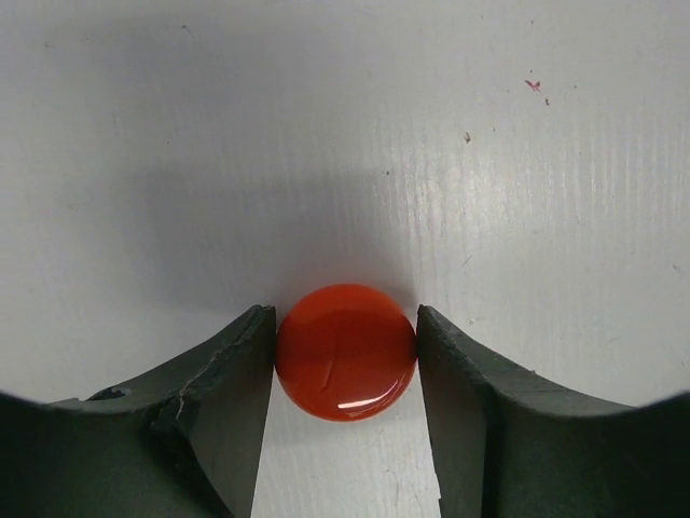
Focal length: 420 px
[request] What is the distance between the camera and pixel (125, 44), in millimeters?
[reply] 128
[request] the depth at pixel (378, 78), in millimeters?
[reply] 136
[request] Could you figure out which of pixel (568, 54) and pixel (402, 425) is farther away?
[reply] pixel (402, 425)
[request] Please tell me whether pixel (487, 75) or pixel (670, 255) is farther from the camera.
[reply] pixel (670, 255)
